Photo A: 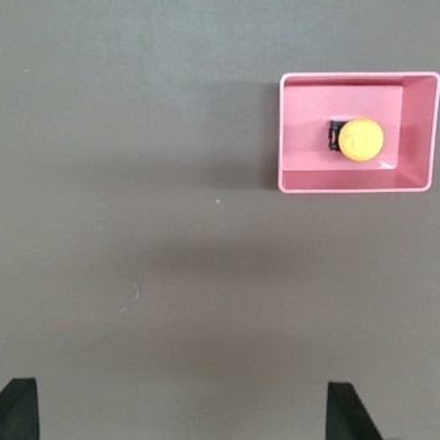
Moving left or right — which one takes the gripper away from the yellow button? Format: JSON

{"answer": "left"}

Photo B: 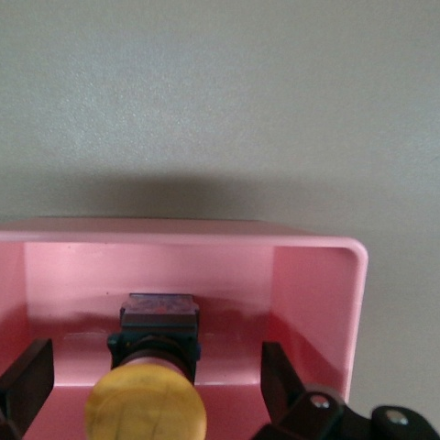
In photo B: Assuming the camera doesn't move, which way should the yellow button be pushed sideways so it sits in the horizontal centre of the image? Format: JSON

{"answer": "right"}

